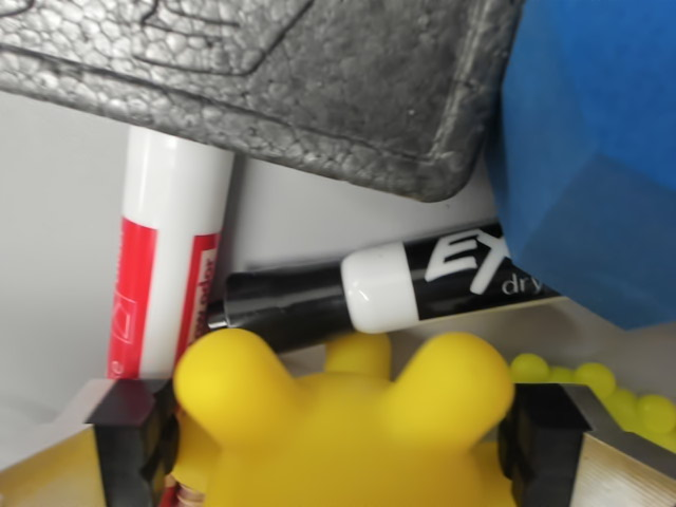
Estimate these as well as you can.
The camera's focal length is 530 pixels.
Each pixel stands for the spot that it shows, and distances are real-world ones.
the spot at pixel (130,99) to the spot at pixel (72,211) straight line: 4.2 cm
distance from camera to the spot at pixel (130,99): 8.0 cm
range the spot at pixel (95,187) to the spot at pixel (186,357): 4.1 cm
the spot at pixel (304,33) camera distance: 7.9 cm
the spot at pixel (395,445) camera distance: 9.1 cm
